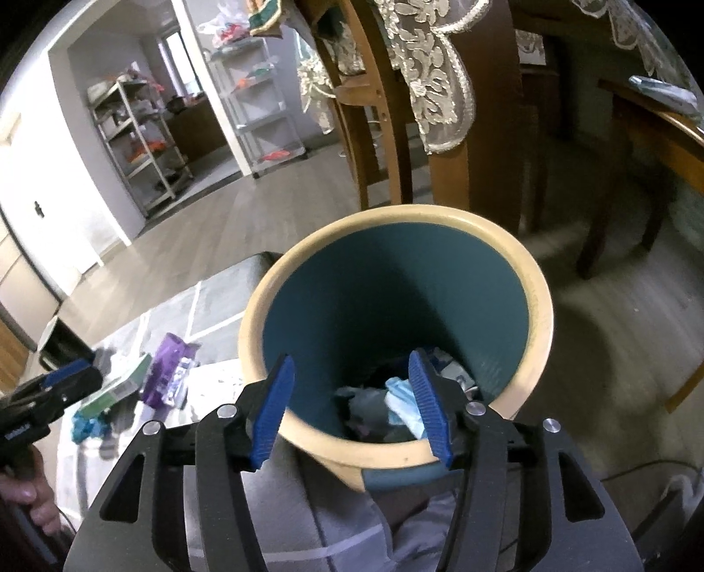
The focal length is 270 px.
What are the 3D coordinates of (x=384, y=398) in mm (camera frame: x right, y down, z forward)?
(37, 125, 297)

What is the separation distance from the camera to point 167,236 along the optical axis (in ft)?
4.254

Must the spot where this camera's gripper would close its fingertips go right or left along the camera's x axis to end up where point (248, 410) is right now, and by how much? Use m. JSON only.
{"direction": "left", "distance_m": 0.034}

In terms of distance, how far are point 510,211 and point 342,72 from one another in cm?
53.2

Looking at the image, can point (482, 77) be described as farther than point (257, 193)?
No

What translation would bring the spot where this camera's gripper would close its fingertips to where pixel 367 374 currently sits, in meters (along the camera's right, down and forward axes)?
(0.022, 0.093, 0.277)

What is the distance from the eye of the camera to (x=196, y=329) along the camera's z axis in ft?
0.969

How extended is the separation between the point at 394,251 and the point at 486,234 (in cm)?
11.7

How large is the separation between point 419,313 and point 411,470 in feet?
0.900

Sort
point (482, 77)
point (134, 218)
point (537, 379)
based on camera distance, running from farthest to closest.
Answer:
point (134, 218), point (482, 77), point (537, 379)

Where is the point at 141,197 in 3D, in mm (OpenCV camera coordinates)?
(-1893, -839, 1767)

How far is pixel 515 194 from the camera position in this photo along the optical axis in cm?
28.9

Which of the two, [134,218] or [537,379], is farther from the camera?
[134,218]

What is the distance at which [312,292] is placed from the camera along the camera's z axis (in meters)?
0.303

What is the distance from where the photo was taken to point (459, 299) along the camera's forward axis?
1.048ft

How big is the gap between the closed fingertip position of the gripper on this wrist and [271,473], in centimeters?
12.2

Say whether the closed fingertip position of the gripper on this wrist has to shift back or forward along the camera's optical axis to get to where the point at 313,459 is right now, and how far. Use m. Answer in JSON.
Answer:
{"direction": "forward", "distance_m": 0.050}

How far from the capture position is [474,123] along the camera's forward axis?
21.3 cm

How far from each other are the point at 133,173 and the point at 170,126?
54.11 inches

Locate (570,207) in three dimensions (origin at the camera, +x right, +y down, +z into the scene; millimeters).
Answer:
(668, -259, 605)

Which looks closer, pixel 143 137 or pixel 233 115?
pixel 233 115

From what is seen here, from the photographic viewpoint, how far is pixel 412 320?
0.390 metres

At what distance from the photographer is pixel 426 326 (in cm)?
39.4

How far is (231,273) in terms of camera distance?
35.5 centimetres

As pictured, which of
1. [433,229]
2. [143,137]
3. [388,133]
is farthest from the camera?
[143,137]

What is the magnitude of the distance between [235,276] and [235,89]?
1389 millimetres

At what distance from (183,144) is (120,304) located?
2.720m
